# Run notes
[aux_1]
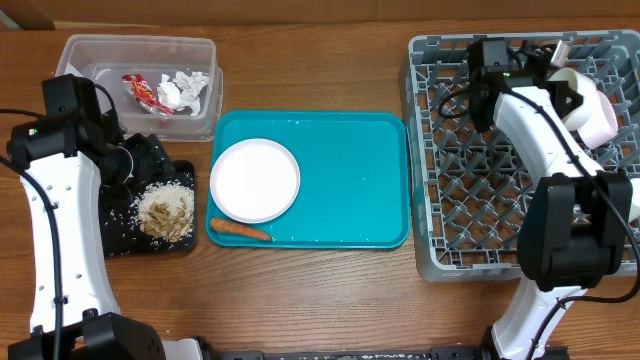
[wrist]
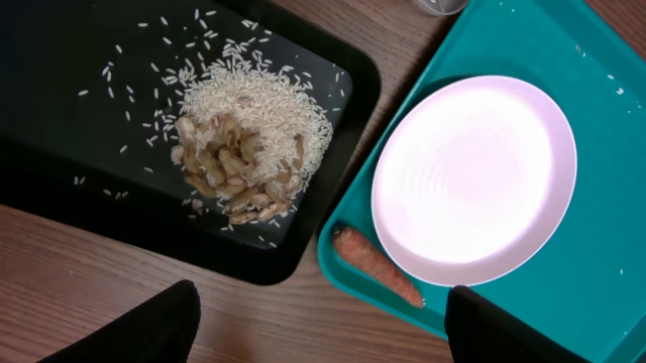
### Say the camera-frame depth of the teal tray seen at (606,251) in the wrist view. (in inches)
13.5

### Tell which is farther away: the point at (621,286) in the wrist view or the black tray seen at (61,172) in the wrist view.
point at (621,286) in the wrist view

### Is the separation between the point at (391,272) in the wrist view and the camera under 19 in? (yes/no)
Yes

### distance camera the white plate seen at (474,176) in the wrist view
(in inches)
11.4

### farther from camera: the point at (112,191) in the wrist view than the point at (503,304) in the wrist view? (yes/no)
No

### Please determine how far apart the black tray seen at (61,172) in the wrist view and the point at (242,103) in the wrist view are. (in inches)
5.8

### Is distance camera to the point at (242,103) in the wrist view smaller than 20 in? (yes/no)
Yes

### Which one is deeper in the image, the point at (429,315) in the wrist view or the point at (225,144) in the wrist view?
point at (429,315) in the wrist view

